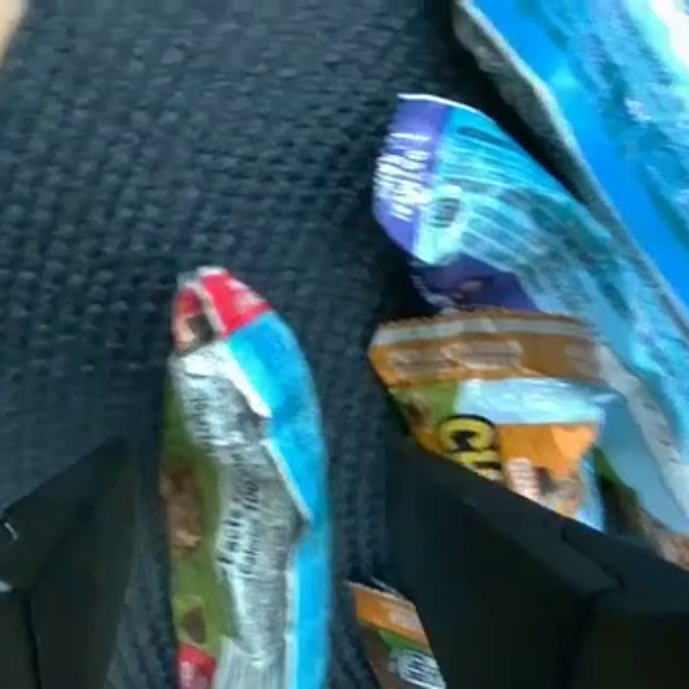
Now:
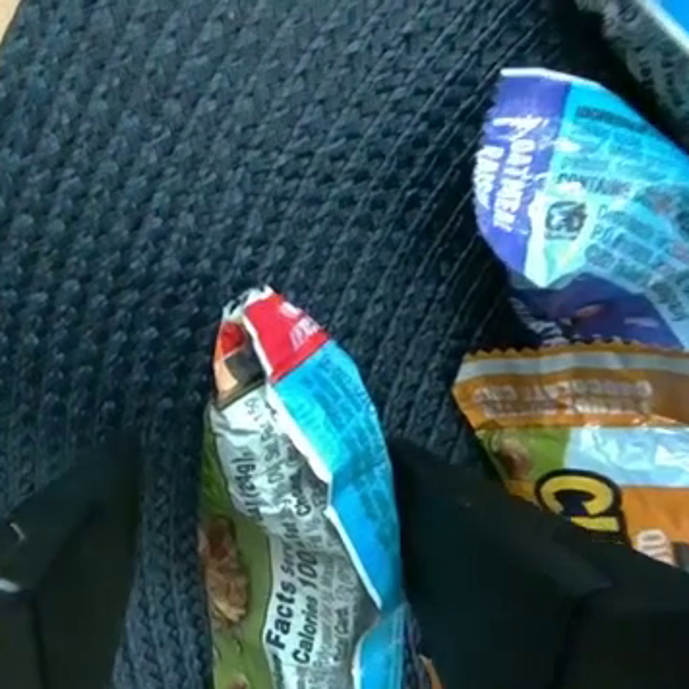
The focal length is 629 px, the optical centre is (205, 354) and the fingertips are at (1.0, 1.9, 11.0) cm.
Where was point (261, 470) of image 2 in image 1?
[213, 409]
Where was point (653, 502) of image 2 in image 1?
[520, 436]
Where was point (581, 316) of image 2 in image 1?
[467, 290]
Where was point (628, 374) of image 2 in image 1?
[501, 336]
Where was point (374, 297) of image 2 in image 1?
[308, 277]
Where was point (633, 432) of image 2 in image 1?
[507, 382]
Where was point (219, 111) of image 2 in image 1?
[179, 121]
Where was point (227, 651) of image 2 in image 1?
[185, 576]
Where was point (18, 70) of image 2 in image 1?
[12, 84]
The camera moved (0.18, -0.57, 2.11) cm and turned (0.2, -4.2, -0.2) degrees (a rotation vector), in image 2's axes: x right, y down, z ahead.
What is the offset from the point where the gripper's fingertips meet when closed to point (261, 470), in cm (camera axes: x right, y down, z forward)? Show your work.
In image 1: (213, 409)
Lens distortion: small
Without the rotation = (213, 409) rotated by (-0.2, 4.2, 0.2) degrees = (259, 412)
Disparity in y = 412 - 470 = -58 px
Pixels from centre = 412 - 354 = 58 px
Depth = (focal length · move down - pixels from centre · move ahead) / disparity = (629 · (-0.57) - 58 · 2.11) / (-58) = (-358.53 - 122.38) / (-58) = -480.91 / (-58) = 8.3 cm
Right of the camera = (x - centre x) · depth / focal length = (261 - 205) · 8.3 / 629 = 0.7 cm
Down from the camera = (y - centre y) · depth / focal length = (470 - 354) · 8.3 / 629 = 1.5 cm
Offset = (right, down, depth) - fingertips = (0.7, 1.5, 8.3) - (1.0, 1.9, 11.0) = (-0.3, -0.4, -2.7) cm
Between the fingers? maybe
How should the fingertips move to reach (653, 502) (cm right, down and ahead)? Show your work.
In image 1: (520, 436)
Lens distortion: small
Without the rotation = (520, 436) rotated by (-0.2, 4.2, 0.2) degrees = (580, 443)
Disparity in x = 580 - 653 = -73 px
Pixels from centre = 580 - 205 = 375 px
Depth = (focal length · move right - pixels from centre · move ahead) / disparity = (629 · 0.18 - 375 · 2.11) / (-73) = (113.22 - 791.25) / (-73) = -678.03 / (-73) = 9.3 cm
Right of the camera = (x - centre x) · depth / focal length = (653 - 205) · 9.3 / 629 = 6.6 cm
Down from the camera = (y - centre y) · depth / focal length = (502 - 354) · 9.3 / 629 = 2.2 cm
Offset = (right, down, depth) - fingertips = (6.6, 2.2, 9.3) - (1.0, 1.9, 11.0) = (5.6, 0.3, -1.7) cm
Between the fingers? no
